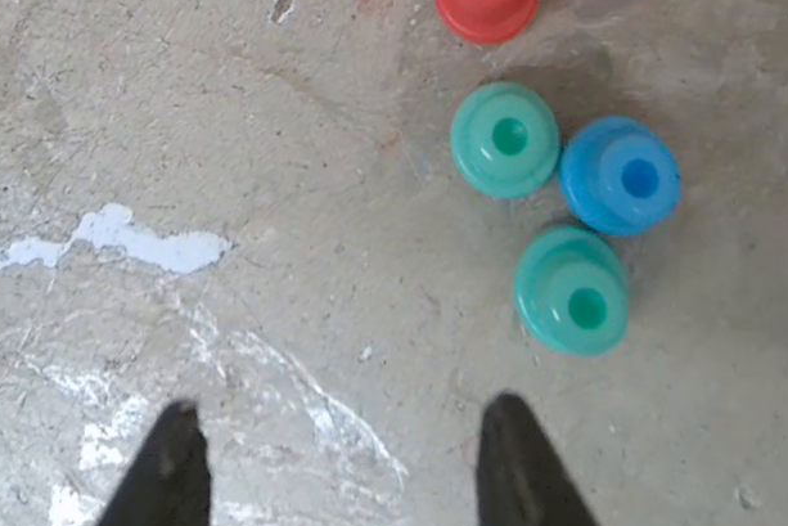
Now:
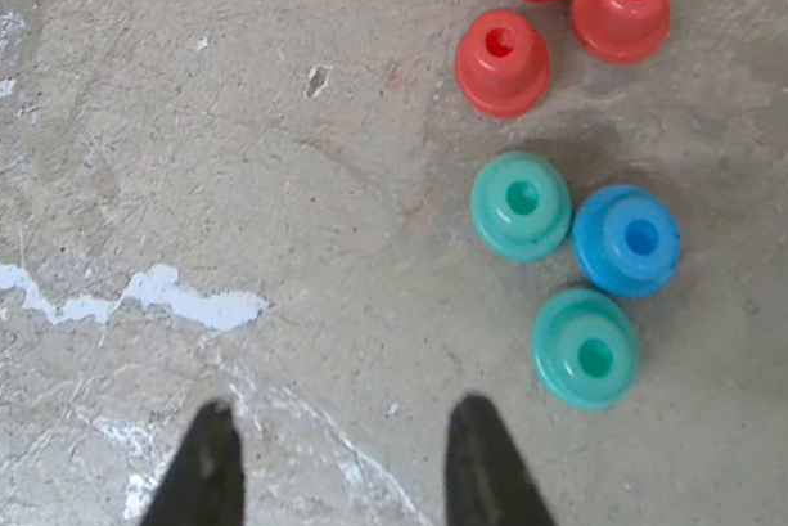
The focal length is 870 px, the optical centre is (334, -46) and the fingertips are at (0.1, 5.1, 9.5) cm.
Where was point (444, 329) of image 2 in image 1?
[420, 270]
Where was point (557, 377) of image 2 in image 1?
[542, 321]
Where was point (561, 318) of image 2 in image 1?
[548, 261]
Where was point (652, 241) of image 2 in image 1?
[651, 183]
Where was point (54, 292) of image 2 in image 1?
out of view
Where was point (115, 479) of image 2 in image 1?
[68, 429]
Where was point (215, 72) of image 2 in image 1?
out of view
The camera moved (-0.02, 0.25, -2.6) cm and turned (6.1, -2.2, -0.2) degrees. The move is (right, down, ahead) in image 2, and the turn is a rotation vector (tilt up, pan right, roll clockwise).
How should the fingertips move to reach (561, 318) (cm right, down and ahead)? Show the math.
Same point in image 1: (548, 261)
Lens distortion: small, but non-square pixels can throw off triangulation
Estimated depth ≈ 21.1 cm
Right of the camera ≈ 5.5 cm
Down from the camera ≈ 8.2 cm
Offset = (right, down, depth) − fingertips = (5.5, 8.2, 21.1) − (0.1, 5.1, 9.5) = (5.4, 3.1, 11.6) cm
Between the fingers? no
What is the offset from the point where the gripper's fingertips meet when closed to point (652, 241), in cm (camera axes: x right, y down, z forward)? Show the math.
Same point in image 1: (651, 183)
Lens distortion: small, but non-square pixels can throw off triangulation
Estimated depth ≈ 20.2 cm
Right of the camera ≈ 7.4 cm
Down from the camera ≈ 6.2 cm
Offset = (right, down, depth) − fingertips = (7.4, 6.2, 20.2) − (0.1, 5.1, 9.5) = (7.3, 1.1, 10.7) cm
Between the fingers? no
